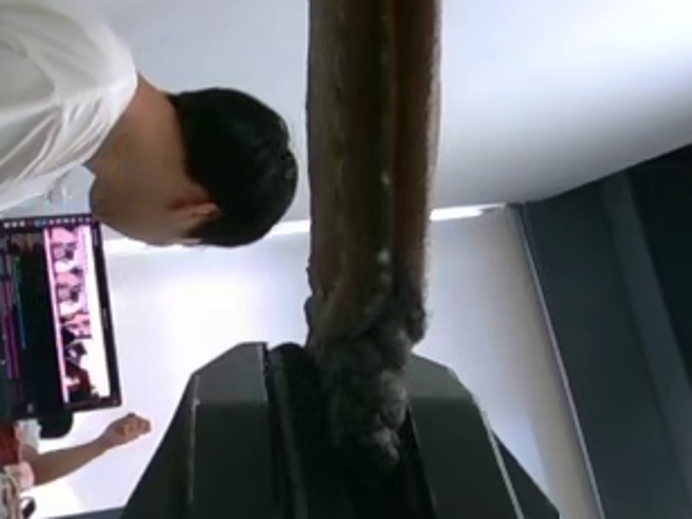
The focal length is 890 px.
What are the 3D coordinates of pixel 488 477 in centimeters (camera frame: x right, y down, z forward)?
(1.1, 1.6, 6.6)

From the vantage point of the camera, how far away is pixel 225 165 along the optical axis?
3.219ft

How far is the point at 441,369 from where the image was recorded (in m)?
0.076

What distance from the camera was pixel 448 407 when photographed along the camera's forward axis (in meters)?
0.072

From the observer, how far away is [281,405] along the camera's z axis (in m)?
0.074

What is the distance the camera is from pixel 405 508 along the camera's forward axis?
0.210 feet

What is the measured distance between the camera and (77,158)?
2.970 feet

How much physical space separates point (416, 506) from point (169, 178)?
0.939 metres

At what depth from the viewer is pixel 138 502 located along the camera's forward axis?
6.8cm

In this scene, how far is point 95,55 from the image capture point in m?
0.865

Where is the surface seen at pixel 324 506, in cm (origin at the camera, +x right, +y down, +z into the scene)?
(-0.2, 1.8, 6.4)

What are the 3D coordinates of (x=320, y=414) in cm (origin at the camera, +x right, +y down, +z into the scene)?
(-0.2, 1.3, 7.2)

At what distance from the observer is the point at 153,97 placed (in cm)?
95.3
